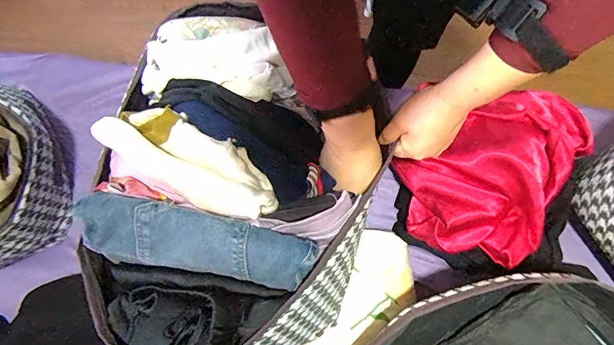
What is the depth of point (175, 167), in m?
0.419
